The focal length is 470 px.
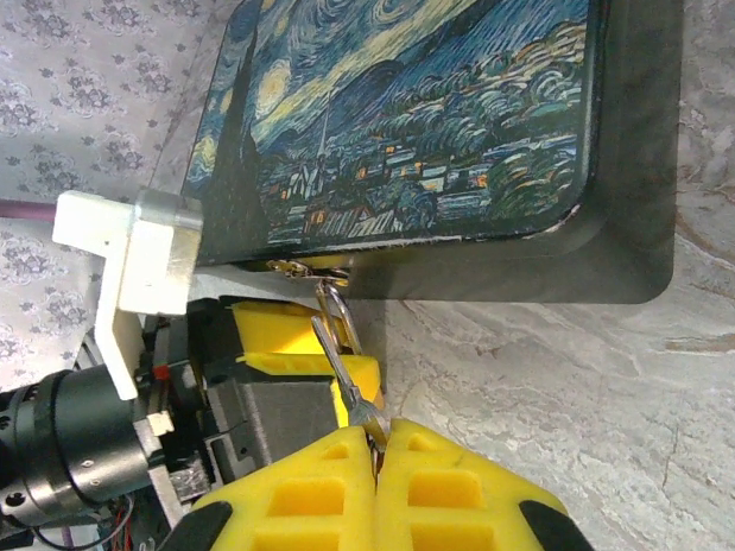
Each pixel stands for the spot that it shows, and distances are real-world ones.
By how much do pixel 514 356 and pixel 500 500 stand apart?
13.8cm

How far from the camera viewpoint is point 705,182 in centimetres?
16.0

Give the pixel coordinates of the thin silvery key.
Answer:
(339, 367)

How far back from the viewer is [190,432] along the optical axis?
181 mm

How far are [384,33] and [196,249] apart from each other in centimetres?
10.7

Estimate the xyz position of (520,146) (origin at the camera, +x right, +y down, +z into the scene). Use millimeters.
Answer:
(38, -32, 115)

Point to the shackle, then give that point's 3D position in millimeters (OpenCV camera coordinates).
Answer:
(342, 314), at (-12, 18, 217)

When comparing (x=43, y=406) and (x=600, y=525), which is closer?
(x=600, y=525)

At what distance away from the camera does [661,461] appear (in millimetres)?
149

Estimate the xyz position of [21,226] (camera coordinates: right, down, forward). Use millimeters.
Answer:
(-438, -63, 584)

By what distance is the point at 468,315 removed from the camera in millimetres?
216

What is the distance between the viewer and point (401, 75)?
0.16 meters

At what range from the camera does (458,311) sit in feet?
0.72

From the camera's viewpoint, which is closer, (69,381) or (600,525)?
(600,525)

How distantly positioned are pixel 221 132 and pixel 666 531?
26.6 cm

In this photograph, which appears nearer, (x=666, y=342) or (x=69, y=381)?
(x=666, y=342)

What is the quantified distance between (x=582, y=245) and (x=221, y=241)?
0.17 m

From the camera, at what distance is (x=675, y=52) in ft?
0.59

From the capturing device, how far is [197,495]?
0.560 feet
